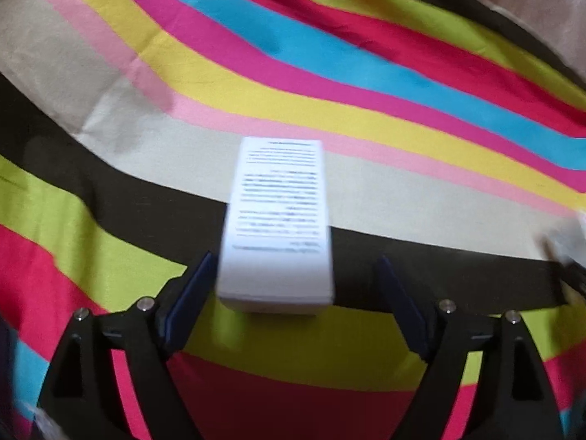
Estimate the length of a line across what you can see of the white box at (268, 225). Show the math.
Physical size ≈ 4.3 cm
Endpoints: (224, 223), (330, 228)
Size in the image = √((330 - 224)² + (228 - 223)²) = 106 px
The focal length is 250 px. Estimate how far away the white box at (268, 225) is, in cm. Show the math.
Distance = focal length · physical size / size in the image = 250 · 4.3 / 106 = 10.1 cm
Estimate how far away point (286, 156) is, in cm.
12.1
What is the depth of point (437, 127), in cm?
22.0
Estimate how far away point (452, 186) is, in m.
0.172
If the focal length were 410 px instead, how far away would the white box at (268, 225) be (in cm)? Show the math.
Distance = focal length · physical size / size in the image = 410 · 4.3 / 106 = 16.6 cm
